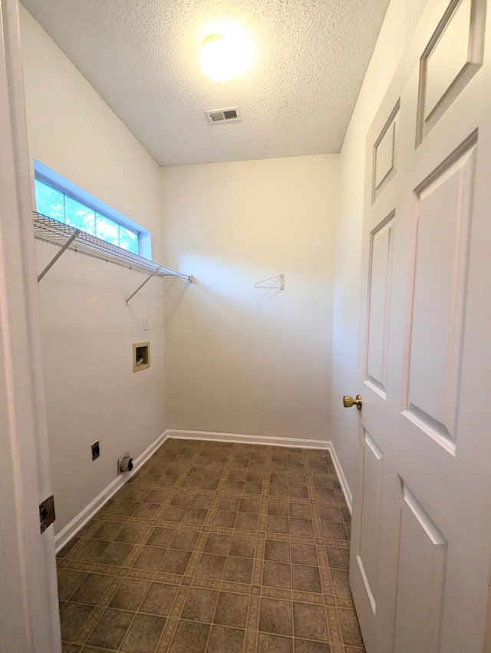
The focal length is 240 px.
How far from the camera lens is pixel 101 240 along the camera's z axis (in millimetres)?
1398

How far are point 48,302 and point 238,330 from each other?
158cm

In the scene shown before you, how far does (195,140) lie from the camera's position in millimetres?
2078

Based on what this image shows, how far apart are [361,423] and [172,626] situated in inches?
47.2

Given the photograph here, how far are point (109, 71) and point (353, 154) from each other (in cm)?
168

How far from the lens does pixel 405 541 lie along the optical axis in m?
0.69

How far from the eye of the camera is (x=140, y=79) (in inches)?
60.5

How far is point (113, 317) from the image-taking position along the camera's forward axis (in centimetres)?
183

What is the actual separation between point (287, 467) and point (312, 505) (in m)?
0.44

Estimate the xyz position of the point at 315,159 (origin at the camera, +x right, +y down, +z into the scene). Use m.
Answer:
(0.66, -1.57, 2.28)

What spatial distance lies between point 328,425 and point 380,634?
169 cm

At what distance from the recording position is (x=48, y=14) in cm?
121

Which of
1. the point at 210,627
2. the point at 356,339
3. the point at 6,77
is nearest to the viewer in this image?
the point at 6,77

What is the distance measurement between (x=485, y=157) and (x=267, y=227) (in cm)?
210

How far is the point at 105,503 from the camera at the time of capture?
1723 mm

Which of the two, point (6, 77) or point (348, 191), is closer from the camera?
point (6, 77)

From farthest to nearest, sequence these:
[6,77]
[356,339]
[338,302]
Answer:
[338,302] > [356,339] > [6,77]

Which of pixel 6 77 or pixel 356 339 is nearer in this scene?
pixel 6 77

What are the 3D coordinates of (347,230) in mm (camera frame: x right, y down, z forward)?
(795, -747, 1876)

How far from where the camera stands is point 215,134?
2.02m

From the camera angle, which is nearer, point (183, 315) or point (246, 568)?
point (246, 568)

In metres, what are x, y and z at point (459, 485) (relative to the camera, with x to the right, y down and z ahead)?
(0.42, 0.31, 0.47)

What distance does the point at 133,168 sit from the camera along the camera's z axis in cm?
203
